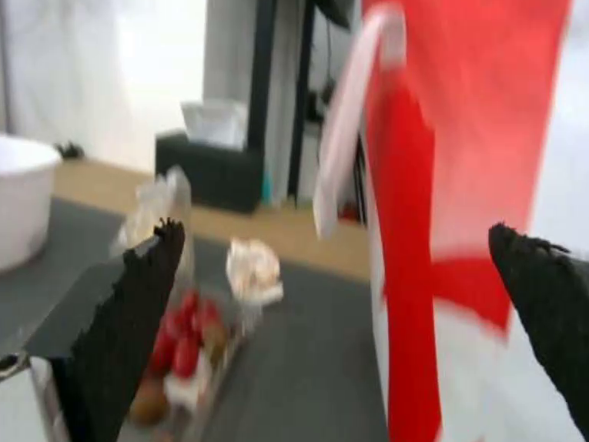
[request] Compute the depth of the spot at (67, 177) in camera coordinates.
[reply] Depth: 82.1 cm.
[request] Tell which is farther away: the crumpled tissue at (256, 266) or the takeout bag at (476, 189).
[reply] Probably the crumpled tissue.
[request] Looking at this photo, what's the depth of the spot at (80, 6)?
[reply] 93.1 cm.
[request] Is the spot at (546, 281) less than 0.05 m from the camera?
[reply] no
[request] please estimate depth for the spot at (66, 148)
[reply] Looks like 95.2 cm.
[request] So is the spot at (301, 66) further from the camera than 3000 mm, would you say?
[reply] no
